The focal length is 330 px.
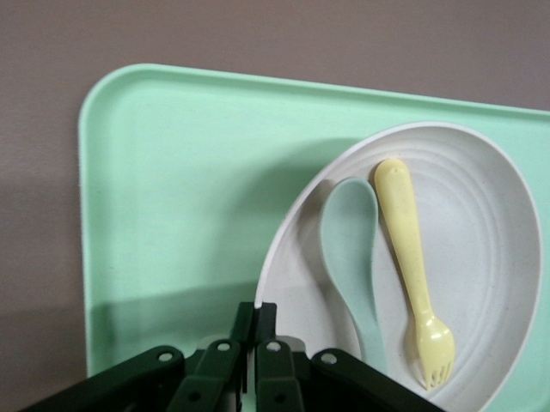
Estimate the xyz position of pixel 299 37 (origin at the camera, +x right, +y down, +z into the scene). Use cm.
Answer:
(1.3, -10.4, 19.9)

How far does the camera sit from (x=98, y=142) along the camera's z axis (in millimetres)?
166

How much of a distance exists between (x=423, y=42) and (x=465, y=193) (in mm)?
108

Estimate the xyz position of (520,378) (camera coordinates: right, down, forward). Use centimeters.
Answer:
(20.1, 14.0, 27.4)

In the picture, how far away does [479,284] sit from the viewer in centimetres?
21.8

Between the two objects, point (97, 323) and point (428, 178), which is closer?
point (97, 323)

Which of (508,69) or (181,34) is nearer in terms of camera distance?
(181,34)

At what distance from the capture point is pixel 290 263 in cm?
18.0

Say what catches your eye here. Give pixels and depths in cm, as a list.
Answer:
- spoon [352, 257]: 18.2 cm
- fork [412, 257]: 20.0 cm
- plate [490, 257]: 21.5 cm

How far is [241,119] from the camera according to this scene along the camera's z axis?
192 millimetres

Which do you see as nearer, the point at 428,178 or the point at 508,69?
the point at 428,178

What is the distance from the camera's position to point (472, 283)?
0.22m

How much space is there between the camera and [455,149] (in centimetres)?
18.5

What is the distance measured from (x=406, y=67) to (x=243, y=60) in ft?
0.37

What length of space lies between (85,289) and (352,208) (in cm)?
14.2

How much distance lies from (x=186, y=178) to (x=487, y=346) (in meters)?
0.22

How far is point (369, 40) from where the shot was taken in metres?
0.21

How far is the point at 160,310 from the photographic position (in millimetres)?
185
